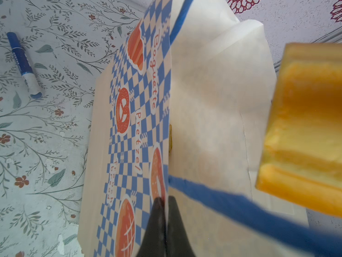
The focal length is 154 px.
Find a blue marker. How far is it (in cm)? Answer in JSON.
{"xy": [23, 65], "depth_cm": 29.2}
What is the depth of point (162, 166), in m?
0.091
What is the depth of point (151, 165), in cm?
10.4
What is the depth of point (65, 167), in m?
0.297
